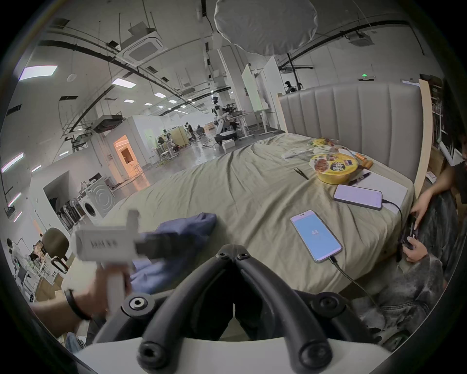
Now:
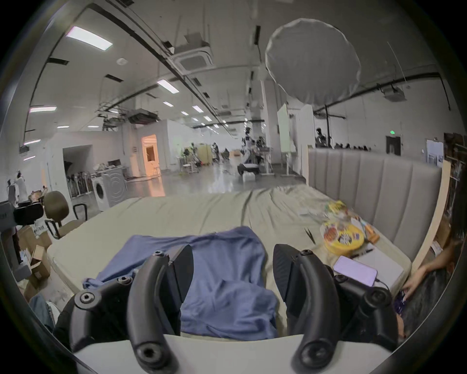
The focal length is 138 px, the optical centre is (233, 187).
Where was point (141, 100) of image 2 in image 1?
[101, 107]
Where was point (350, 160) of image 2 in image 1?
[323, 95]
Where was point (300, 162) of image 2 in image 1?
[275, 118]
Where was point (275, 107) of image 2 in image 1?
[238, 71]
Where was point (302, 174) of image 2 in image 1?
[280, 128]
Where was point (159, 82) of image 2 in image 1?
[114, 82]
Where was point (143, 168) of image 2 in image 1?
[124, 171]
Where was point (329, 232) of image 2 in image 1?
[319, 164]
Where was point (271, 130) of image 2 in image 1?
[239, 94]
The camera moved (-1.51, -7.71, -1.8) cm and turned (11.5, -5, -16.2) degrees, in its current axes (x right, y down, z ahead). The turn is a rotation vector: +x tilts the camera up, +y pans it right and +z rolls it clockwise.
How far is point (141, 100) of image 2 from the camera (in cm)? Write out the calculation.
In image 1: (101, 107)
Lens distortion: too large to triangulate
Depth ≈ 535.0 cm
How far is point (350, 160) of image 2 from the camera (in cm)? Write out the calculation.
In image 1: (323, 95)
Lens distortion: too large to triangulate
Depth ≈ 59.3 cm
